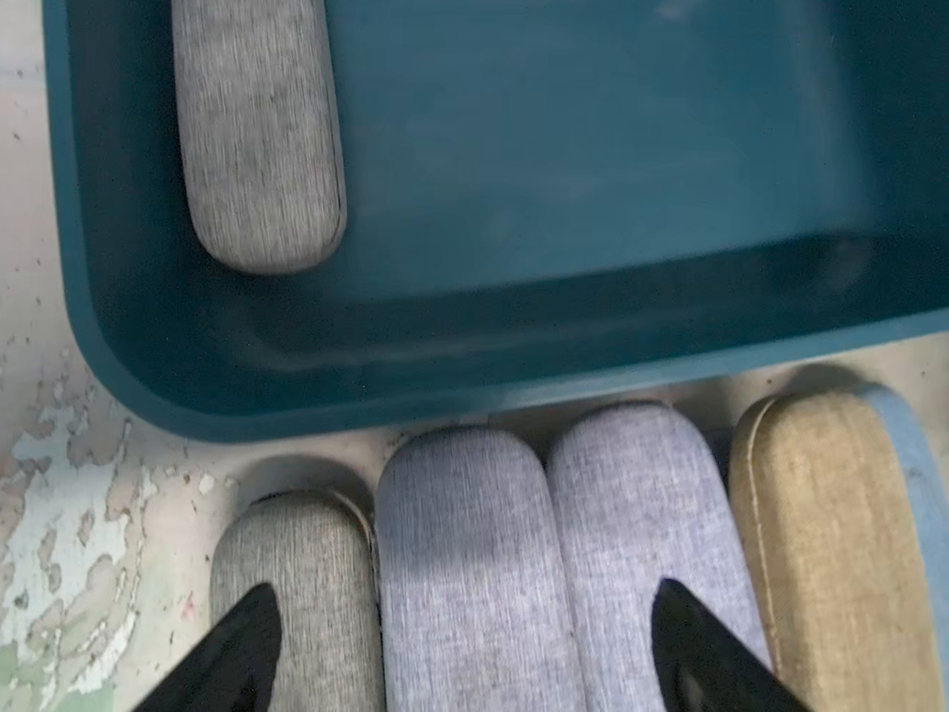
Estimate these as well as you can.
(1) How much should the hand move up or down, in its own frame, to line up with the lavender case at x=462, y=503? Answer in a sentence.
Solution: The gripper's vertical error to the lavender case at x=462, y=503, expressed in its own frame, is 3.3 cm down.
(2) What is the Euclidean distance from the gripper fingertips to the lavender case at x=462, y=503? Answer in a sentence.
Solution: The Euclidean distance from the gripper fingertips to the lavender case at x=462, y=503 is 5.9 cm.
